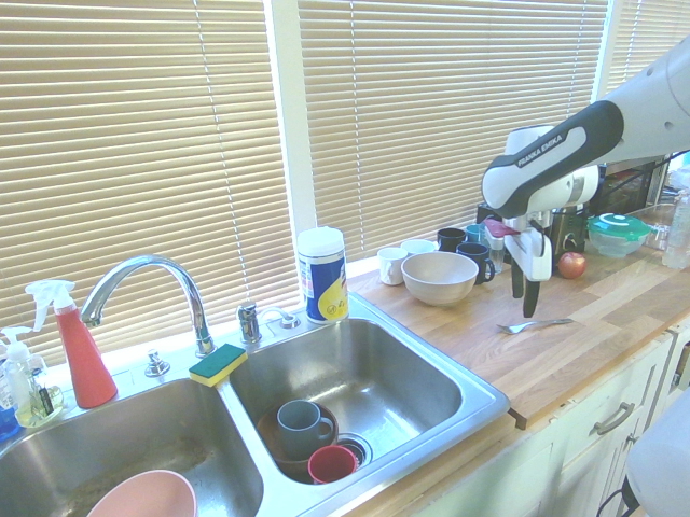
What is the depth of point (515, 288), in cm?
88.5
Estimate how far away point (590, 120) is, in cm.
48.6
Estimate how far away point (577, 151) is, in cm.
50.6
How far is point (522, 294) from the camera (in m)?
0.888
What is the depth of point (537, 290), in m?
0.778
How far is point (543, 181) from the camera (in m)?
0.567
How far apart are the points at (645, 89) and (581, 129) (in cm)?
6.9
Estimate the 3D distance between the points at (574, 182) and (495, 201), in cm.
11.6
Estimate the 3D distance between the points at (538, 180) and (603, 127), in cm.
10.9
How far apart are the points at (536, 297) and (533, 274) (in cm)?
8.3
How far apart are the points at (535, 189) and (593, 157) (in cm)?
9.9
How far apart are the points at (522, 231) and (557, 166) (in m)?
0.246
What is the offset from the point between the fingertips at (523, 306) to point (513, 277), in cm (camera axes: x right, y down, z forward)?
-1.0, -5.7, 2.3
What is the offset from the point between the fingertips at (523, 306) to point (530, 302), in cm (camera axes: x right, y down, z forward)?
-1.2, -1.5, -6.2
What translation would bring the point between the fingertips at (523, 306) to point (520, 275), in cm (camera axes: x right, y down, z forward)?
0.2, -6.2, 2.0
